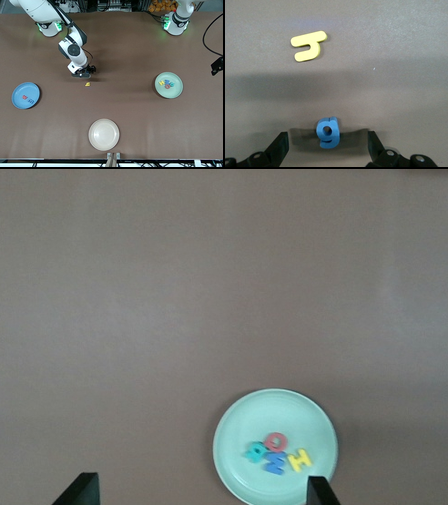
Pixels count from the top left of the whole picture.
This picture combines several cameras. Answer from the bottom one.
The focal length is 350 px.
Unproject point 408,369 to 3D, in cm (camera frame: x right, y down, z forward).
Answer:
(31.0, 5.5, 58.6)

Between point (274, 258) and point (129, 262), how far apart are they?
9.62 inches

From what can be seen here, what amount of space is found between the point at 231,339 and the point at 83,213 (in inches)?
13.01

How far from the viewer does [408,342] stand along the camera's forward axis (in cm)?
58.8

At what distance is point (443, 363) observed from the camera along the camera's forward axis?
58.5 centimetres

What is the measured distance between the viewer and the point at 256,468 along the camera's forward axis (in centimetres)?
58.0

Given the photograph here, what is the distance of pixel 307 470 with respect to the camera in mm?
576

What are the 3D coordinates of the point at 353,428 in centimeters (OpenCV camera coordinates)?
(21.9, 15.5, 58.3)

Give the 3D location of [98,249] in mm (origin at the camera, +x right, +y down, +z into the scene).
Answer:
(-212, -147, 609)

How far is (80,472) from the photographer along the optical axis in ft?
1.94

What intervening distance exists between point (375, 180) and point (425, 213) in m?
0.10

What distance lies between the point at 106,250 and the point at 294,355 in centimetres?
36.3

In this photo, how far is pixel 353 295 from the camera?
595 mm

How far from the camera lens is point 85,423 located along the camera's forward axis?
59.5 cm

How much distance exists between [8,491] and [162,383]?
0.33 m

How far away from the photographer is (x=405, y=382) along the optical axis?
58.5cm

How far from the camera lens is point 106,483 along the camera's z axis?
1.933 feet

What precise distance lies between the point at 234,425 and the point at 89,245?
39.0 cm
